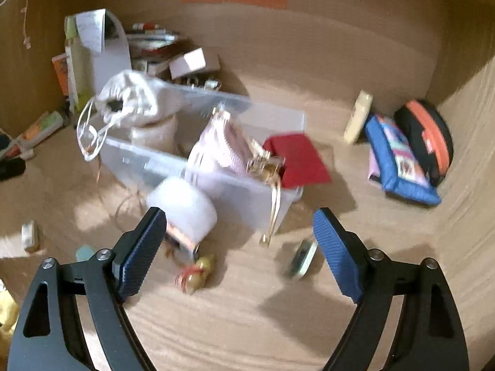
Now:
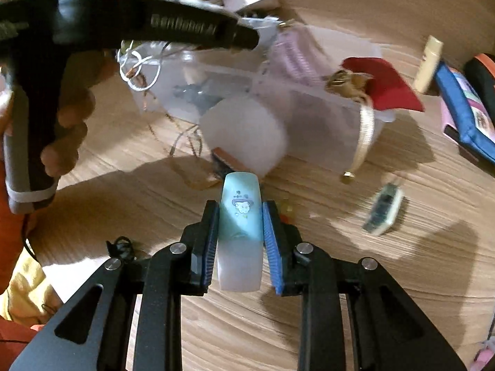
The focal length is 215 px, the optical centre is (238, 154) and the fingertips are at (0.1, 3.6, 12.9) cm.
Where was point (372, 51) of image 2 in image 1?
[299, 118]
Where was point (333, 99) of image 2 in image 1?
[250, 182]
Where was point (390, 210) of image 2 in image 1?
[304, 261]
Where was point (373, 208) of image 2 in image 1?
[293, 259]
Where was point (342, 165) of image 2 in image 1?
[261, 230]
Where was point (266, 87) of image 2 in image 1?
[198, 172]
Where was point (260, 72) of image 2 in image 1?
[192, 159]
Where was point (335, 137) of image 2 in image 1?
[254, 209]
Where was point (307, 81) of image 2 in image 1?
[231, 167]
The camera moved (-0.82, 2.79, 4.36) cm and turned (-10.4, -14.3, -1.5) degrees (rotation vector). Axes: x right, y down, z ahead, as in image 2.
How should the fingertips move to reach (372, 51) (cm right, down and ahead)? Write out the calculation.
Same point in image 1: (299, 118)
Lens distortion: too large to triangulate
Estimated depth ≈ 19.5 cm
Right of the camera ≈ 15.8 cm
Down from the camera ≈ -12.2 cm
Offset = (right, down, depth) − fingertips = (15.8, -12.2, 19.5) − (0.1, 3.6, 12.9) = (15.7, -15.8, 6.6) cm
Between the fingers? no
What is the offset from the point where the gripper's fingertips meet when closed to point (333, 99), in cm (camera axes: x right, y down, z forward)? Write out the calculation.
Same point in image 1: (250, 182)
Lens distortion: too large to triangulate
Estimated depth ≈ 12.2 cm
Right of the camera ≈ 6.0 cm
Down from the camera ≈ -3.5 cm
Offset = (right, down, depth) − fingertips = (6.0, -3.5, 12.2) − (0.1, 3.6, 12.9) = (5.9, -7.1, -0.7) cm
Between the fingers? no
